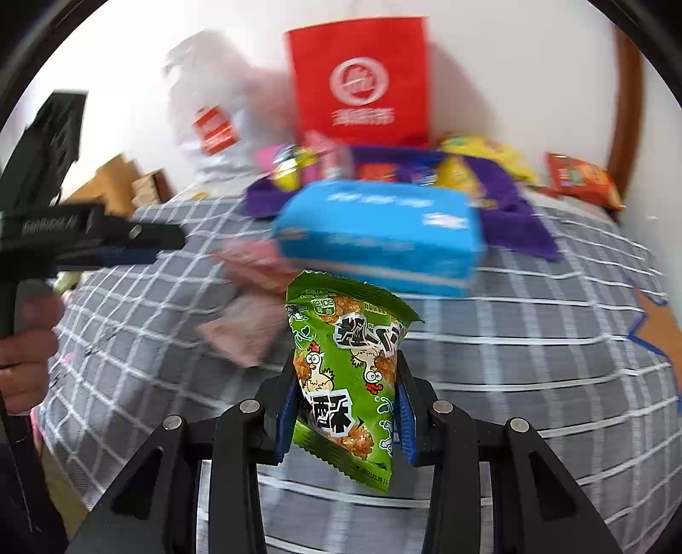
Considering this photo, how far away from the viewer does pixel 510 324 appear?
0.572 feet

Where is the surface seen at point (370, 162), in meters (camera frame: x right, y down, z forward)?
(0.041, -0.215, 0.405)

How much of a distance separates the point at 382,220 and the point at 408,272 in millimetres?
43

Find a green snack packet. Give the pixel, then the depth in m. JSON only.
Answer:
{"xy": [345, 367], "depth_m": 0.092}

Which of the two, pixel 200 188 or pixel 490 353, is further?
pixel 200 188

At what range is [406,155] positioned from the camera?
38.4 centimetres

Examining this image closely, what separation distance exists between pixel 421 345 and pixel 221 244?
9.74 inches

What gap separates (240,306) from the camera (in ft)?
0.682

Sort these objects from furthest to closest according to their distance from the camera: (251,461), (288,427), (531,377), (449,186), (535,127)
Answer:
(535,127)
(449,186)
(531,377)
(288,427)
(251,461)

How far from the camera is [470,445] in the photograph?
0.057m

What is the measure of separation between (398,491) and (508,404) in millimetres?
86

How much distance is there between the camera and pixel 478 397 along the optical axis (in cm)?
14.0

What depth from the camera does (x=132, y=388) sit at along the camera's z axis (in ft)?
0.512

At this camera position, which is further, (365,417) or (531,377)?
(531,377)

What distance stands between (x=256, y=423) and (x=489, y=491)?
131mm

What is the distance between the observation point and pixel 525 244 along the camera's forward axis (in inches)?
8.90

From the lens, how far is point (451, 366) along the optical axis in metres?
0.160

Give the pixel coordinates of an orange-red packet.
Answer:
(584,179)

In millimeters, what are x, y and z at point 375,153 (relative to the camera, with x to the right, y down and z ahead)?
(49, -230, 398)
